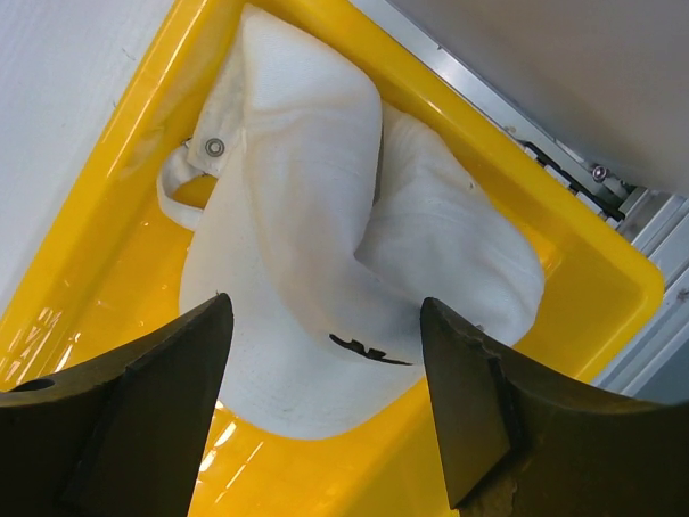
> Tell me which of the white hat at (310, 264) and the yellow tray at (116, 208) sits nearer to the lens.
the white hat
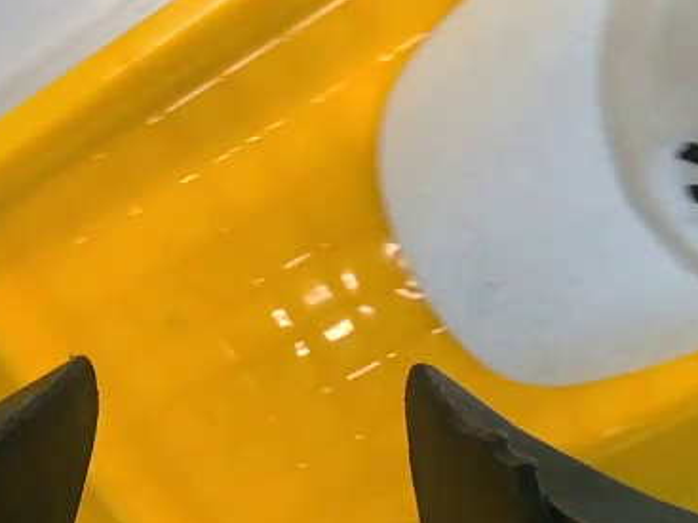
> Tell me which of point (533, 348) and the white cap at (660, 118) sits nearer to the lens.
the white cap at (660, 118)
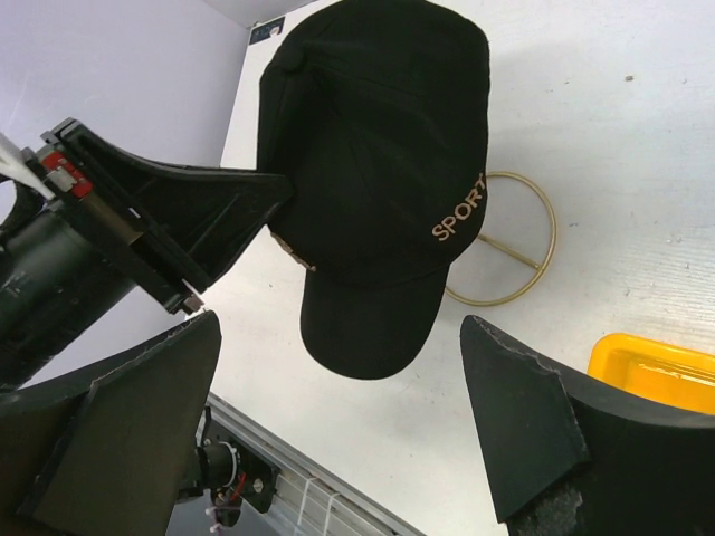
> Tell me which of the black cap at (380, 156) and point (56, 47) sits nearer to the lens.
the black cap at (380, 156)
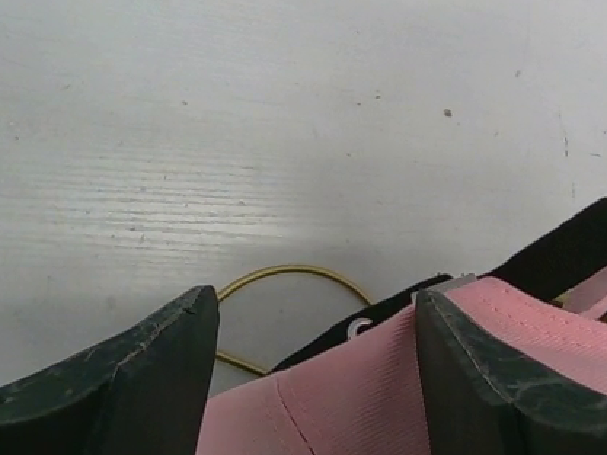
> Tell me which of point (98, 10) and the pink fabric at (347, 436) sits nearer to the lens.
the pink fabric at (347, 436)
